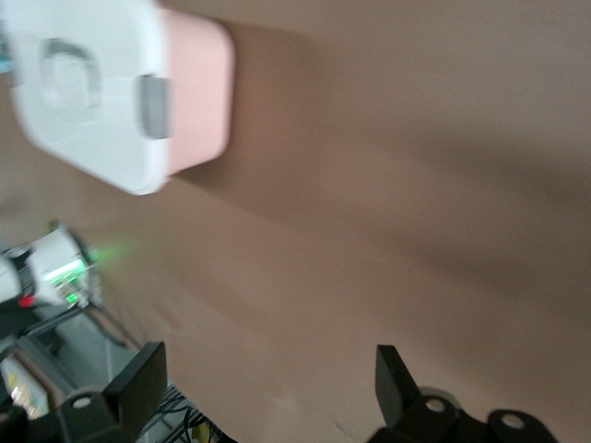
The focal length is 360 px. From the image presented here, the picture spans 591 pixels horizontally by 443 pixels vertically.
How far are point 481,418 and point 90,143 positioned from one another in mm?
631

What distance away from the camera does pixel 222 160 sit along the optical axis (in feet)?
1.823

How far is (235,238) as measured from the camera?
0.593 metres

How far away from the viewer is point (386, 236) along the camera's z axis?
0.447m

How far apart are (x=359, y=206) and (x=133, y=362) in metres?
0.360

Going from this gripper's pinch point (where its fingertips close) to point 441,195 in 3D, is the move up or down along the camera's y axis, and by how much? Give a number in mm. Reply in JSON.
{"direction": "up", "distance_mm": 91}

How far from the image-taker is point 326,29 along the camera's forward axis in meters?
0.409

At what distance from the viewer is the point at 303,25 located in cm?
42.2

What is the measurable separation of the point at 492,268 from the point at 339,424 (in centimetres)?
38.1

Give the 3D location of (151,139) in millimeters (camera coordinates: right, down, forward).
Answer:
(-171, -98, 418)

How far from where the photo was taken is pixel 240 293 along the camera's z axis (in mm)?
627

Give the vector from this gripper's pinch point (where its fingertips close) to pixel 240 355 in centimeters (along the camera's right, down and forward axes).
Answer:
(-9.9, 19.5, 51.9)

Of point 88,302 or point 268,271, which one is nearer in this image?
point 268,271

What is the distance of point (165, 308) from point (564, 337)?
701mm

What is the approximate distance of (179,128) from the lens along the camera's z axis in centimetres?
44.6

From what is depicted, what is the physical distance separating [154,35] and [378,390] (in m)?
0.393

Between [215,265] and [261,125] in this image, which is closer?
[261,125]

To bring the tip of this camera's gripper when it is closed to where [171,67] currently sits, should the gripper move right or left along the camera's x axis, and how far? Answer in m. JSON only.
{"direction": "left", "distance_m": 0.132}

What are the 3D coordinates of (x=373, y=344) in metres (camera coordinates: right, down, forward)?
(0.108, 0.173, 0.507)

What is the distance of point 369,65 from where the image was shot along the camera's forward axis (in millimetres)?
395

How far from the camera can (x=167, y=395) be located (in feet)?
3.664

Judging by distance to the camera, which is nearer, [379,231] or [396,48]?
[396,48]

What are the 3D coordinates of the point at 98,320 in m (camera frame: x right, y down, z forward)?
(-0.554, 0.271, 0.984)

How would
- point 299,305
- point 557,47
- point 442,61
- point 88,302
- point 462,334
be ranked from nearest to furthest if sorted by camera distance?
point 557,47 → point 442,61 → point 462,334 → point 299,305 → point 88,302

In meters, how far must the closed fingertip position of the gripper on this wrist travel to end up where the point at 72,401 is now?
0.081

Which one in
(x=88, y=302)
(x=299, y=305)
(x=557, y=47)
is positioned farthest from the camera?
(x=88, y=302)

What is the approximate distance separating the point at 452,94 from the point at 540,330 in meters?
0.270
